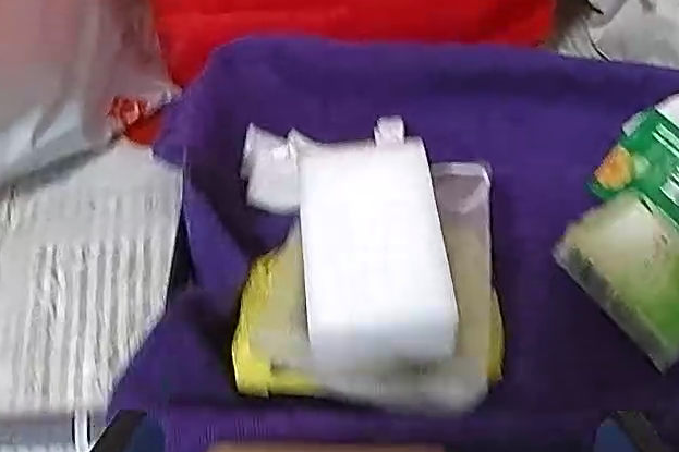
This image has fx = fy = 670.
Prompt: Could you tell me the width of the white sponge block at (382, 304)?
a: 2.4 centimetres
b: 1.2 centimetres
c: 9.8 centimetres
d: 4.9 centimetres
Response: d: 4.9 centimetres

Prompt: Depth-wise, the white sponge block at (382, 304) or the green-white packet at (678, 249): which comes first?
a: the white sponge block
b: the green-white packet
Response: a: the white sponge block

